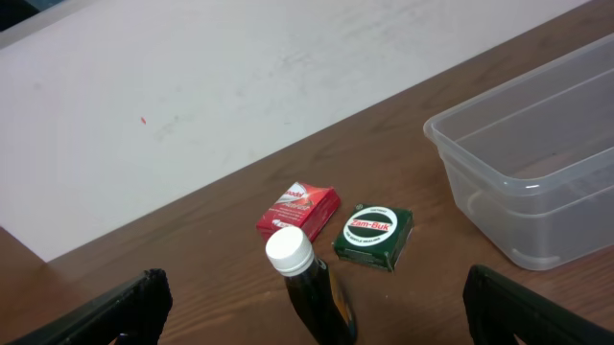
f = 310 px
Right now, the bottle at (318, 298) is 5 inches from the gripper tips.
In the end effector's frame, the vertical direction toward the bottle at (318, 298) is down.
